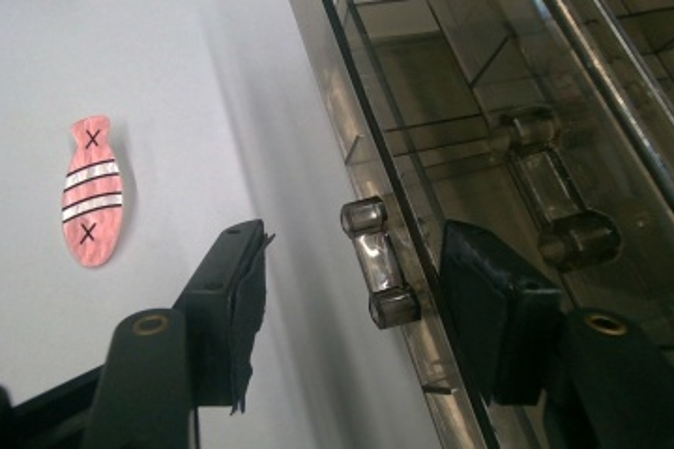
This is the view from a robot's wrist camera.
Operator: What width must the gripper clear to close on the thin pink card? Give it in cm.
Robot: 2.2
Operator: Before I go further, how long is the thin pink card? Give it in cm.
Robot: 5.7
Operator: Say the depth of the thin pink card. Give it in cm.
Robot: 15.1
